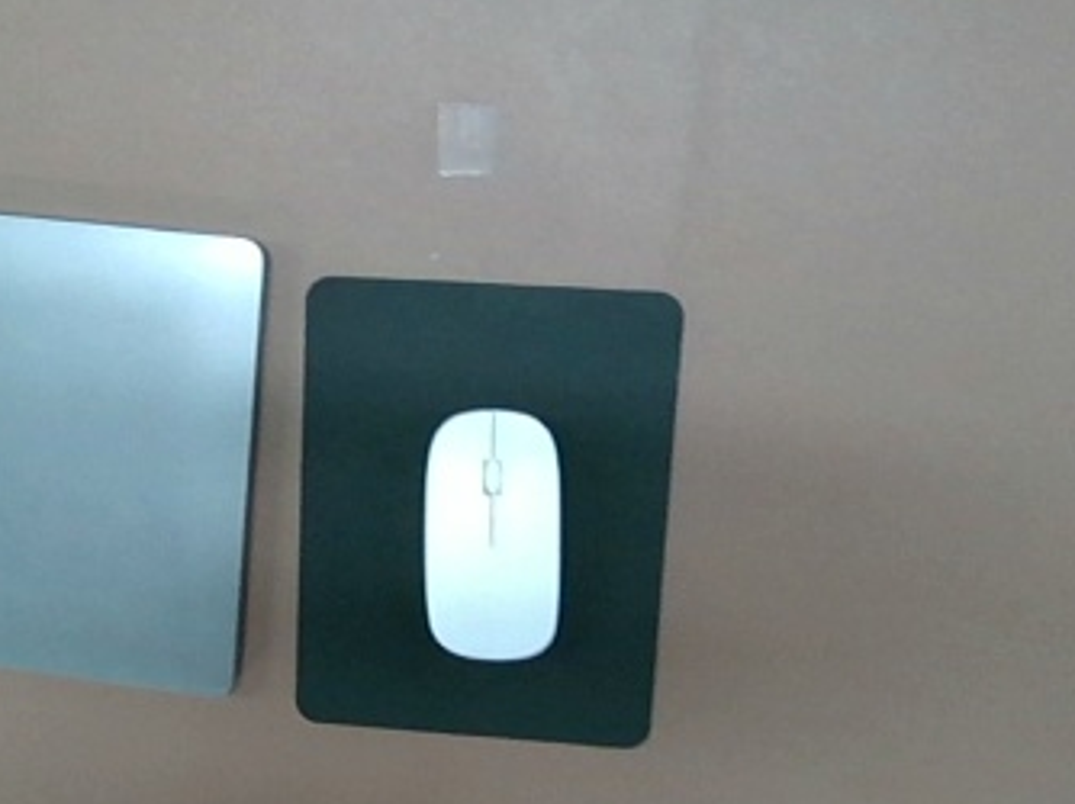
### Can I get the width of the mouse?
approximately 5.7 cm

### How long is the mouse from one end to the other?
approximately 11.3 cm

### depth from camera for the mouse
approximately 54.4 cm

